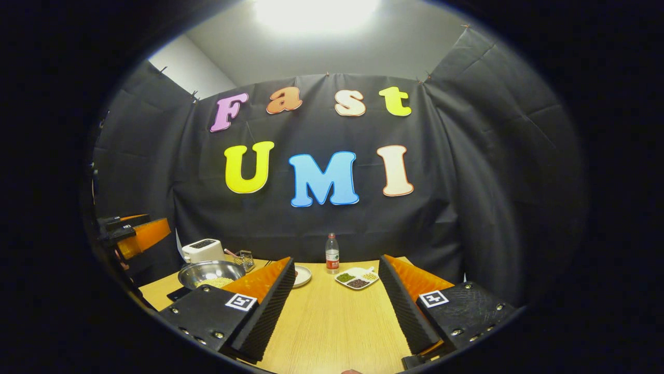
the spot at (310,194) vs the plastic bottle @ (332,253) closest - the plastic bottle @ (332,253)
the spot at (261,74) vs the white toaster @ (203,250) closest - the white toaster @ (203,250)
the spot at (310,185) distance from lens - 82.1 cm
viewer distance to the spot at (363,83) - 85.1 cm
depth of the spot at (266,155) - 82.9 cm
